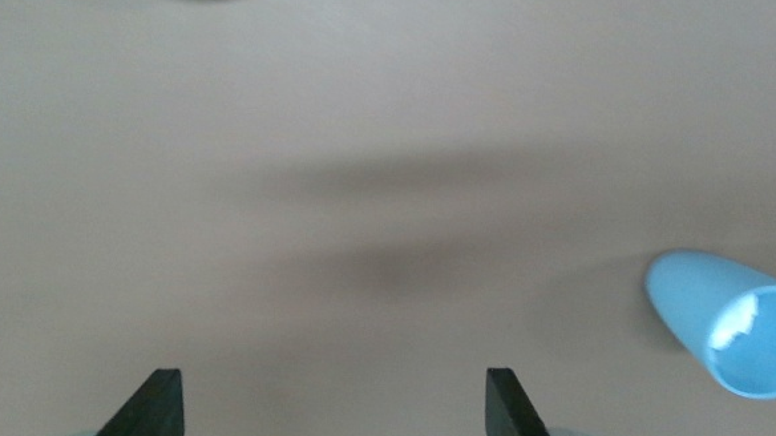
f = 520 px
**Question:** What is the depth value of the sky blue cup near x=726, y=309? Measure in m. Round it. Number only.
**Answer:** 0.33

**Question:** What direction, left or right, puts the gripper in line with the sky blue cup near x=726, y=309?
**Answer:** right

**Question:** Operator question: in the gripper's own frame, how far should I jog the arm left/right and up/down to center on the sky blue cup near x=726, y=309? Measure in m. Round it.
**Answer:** 0.24 to the right, 0.03 down

